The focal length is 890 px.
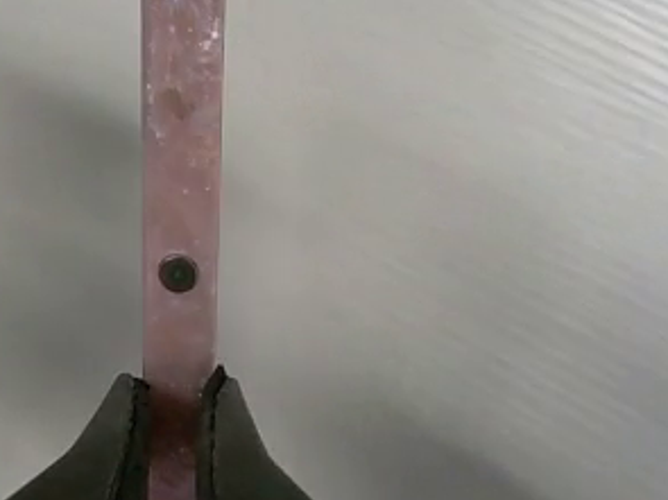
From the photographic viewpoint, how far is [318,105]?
27.0 cm

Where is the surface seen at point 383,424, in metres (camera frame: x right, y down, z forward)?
(0.014, 0.051, 0.261)

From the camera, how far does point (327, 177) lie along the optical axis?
26.9 centimetres

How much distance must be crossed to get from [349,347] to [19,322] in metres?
0.134

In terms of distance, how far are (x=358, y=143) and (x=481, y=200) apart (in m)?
0.040

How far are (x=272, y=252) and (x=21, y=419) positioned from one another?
0.410ft

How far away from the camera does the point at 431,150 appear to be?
0.839 feet

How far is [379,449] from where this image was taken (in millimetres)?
262

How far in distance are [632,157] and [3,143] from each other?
21.8 cm

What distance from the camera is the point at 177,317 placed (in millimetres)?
137

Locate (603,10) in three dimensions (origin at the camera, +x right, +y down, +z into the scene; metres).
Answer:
(0.067, -0.060, 0.237)

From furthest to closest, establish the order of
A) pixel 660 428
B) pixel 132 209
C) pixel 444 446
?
pixel 132 209 → pixel 444 446 → pixel 660 428

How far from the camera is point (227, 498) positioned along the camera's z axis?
0.294ft

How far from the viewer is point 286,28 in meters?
0.274

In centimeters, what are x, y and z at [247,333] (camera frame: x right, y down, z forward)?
(-2.8, 2.7, 28.0)

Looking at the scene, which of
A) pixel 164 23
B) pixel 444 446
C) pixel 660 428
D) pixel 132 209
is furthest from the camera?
pixel 132 209

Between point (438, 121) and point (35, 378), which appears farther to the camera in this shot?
point (35, 378)

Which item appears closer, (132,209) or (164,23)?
(164,23)

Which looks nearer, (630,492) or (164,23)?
(164,23)

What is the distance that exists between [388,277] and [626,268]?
0.064 meters

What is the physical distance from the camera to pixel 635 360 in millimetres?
233

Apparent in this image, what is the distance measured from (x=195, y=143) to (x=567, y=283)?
0.138 meters

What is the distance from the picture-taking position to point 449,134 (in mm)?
254
